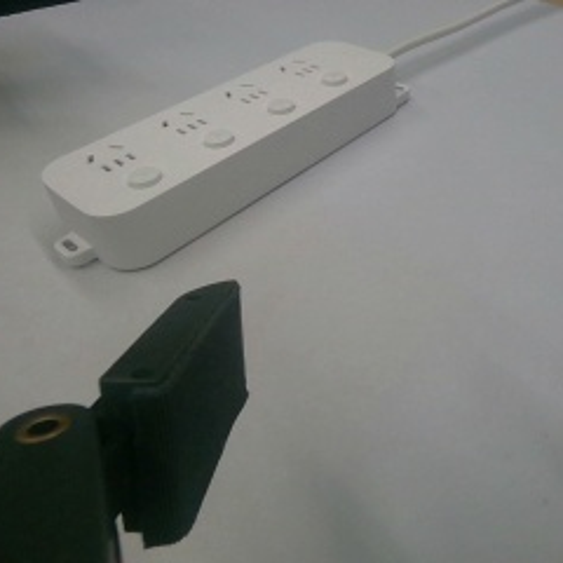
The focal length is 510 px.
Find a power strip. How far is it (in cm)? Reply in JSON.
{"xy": [148, 186], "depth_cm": 22.3}
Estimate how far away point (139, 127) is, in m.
0.26
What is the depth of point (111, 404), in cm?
6.6
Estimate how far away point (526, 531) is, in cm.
14.6
